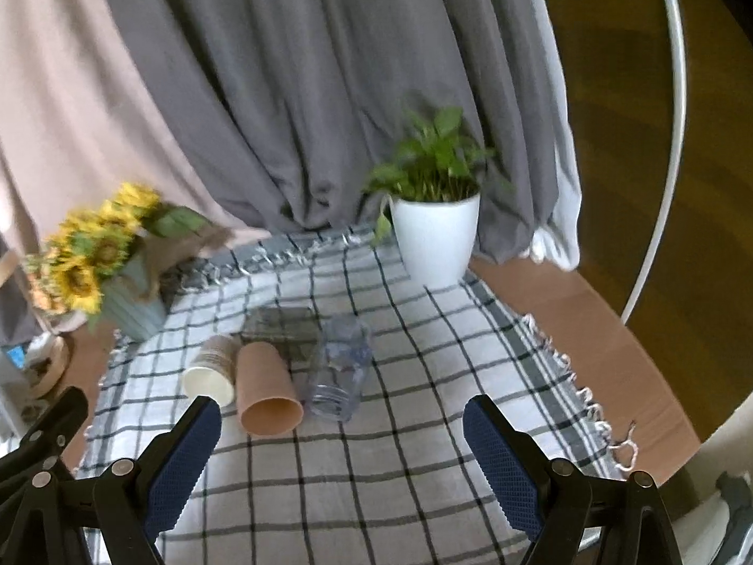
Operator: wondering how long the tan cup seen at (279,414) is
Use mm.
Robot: Approx. 119 millimetres
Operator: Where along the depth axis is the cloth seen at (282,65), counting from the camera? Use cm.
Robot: Approx. 41.7 centimetres
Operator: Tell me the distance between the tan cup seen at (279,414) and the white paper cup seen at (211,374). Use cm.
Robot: Approx. 9.8 centimetres
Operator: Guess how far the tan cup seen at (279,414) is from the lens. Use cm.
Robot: Approx. 37.6 centimetres
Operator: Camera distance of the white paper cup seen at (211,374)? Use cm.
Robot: Approx. 37.9 centimetres
